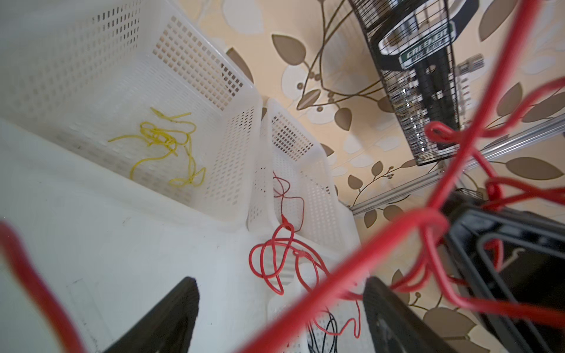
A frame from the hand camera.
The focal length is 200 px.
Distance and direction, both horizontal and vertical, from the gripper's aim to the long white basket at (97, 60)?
Left by 25.1cm, then up by 10.0cm
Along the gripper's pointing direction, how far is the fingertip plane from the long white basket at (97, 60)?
25.0cm
